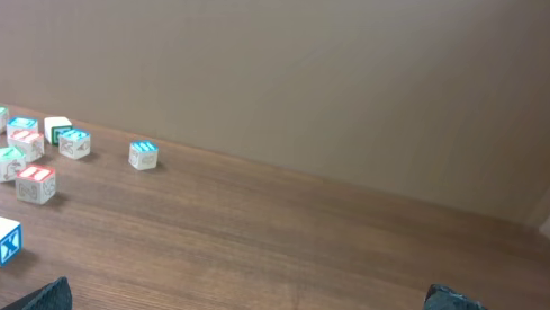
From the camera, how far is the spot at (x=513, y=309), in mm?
approx. 445 millimetres
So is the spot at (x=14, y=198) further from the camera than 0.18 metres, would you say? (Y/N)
Y
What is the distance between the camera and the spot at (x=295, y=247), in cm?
approx. 43.9 centimetres
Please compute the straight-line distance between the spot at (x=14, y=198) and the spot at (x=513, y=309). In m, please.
approx. 0.588 metres
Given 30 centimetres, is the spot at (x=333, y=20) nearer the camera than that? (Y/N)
N
